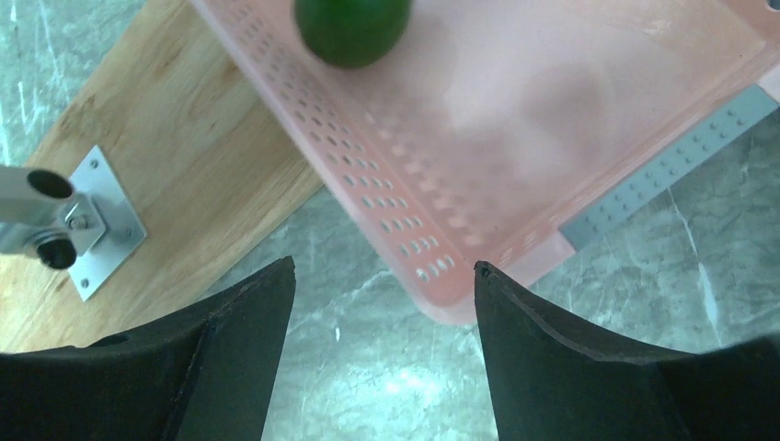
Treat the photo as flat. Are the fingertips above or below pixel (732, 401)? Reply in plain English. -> In the photo, the fingertips are above pixel (732, 401).
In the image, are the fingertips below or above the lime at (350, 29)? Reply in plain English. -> In the image, the fingertips are below the lime at (350, 29).
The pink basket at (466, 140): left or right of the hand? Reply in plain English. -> Compared with the jaws, the pink basket at (466, 140) is off to the right.
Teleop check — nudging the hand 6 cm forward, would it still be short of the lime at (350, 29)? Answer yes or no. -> Yes
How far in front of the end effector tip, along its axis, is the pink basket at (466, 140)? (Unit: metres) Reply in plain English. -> The forward distance from the fingertips along the gripper's axis to the pink basket at (466, 140) is 0.114 m.
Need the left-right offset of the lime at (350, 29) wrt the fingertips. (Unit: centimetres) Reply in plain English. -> The arm's lateral step to align the jaws with the lime at (350, 29) is 1.9 cm left.
